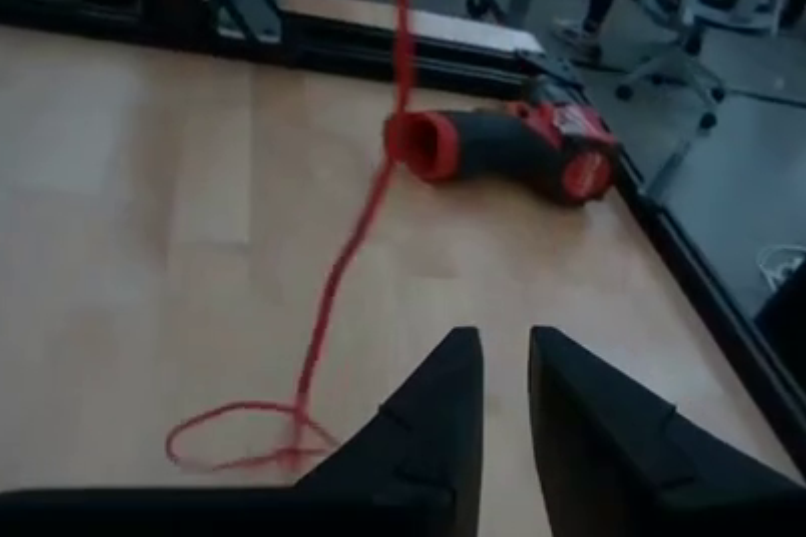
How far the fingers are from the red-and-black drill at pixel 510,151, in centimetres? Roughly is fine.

38 centimetres

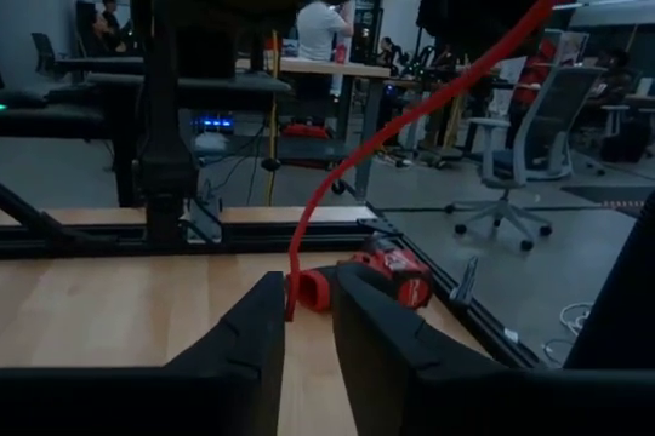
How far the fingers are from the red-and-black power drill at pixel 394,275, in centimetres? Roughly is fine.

38 centimetres

